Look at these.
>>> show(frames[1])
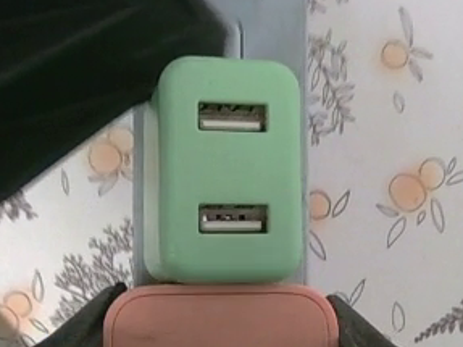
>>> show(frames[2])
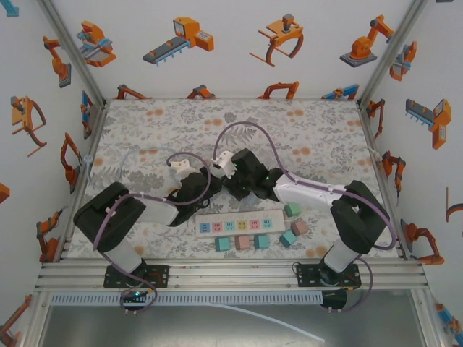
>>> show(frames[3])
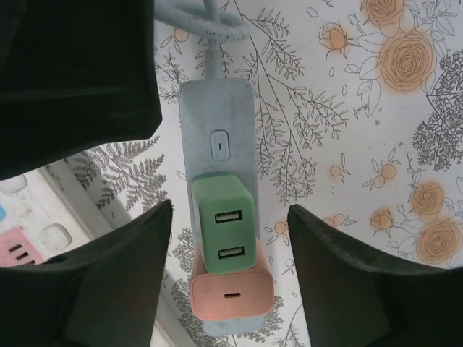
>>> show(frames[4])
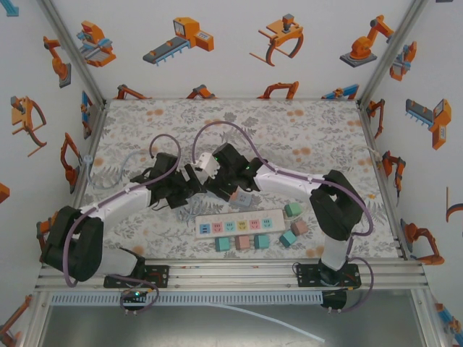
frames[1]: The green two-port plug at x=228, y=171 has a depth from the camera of 11.0 cm.
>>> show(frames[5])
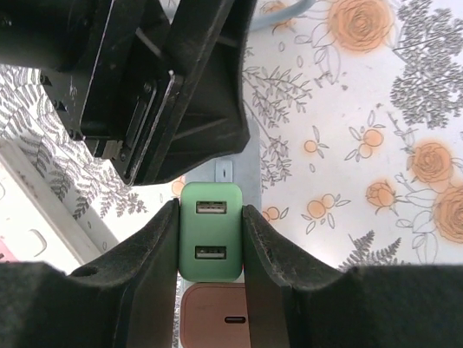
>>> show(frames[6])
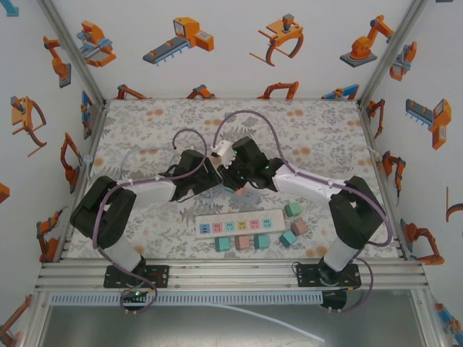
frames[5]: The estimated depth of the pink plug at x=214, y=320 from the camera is 14.8 cm.
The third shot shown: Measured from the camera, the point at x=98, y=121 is 9.5 cm away.
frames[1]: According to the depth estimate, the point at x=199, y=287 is 11.3 cm from the camera.
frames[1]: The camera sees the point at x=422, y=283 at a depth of 20.6 cm.
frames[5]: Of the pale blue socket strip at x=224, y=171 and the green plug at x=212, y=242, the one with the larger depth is the pale blue socket strip.
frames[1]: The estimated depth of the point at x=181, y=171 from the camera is 10.9 cm.
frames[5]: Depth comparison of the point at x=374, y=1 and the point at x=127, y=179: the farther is the point at x=374, y=1.
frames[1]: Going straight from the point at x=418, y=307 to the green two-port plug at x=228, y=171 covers 12.3 cm.
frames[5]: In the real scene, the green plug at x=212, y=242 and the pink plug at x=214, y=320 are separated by 3.7 cm, point to point.
